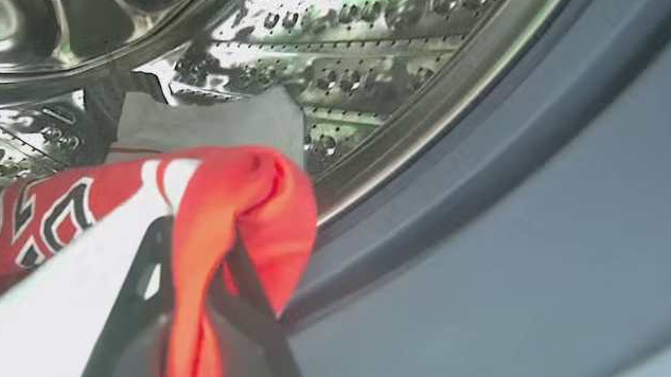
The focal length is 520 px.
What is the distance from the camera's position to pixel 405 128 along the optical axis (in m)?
0.175

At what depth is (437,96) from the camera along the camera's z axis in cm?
17.0

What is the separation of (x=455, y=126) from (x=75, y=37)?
1.176 ft

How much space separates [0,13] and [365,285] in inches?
14.37

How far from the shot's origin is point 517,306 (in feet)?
0.461

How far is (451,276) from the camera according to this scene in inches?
5.98

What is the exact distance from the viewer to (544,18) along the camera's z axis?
0.467ft

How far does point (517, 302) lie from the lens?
141 millimetres

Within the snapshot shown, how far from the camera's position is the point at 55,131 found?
379 mm

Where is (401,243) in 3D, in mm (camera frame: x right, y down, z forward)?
(18, 16, 162)

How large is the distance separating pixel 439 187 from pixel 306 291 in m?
0.052

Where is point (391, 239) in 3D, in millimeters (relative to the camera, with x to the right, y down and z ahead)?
(16, 15, 164)

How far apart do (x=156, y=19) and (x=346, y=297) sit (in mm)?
346

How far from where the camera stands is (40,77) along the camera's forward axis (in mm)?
398

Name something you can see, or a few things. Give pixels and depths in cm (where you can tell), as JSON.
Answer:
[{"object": "grey seal", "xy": [588, 181], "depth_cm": 13.5}, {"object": "lettered red garment", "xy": [6, 227]}]
